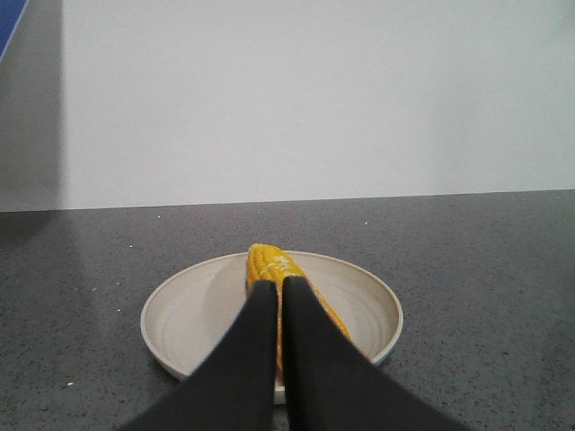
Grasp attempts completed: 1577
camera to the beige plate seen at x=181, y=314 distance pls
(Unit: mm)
362 mm

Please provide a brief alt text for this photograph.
A yellow, corn-like object lies in a pale round dish on a dark speckled surface, with a dark gripper in the foreground.

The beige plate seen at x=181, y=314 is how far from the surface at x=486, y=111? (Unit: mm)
573 mm

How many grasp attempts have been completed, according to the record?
According to the record, 1577 grasp attempts have been completed.

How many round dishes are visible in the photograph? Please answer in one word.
One

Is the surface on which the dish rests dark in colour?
Yes, the surface beneath the dish is dark.

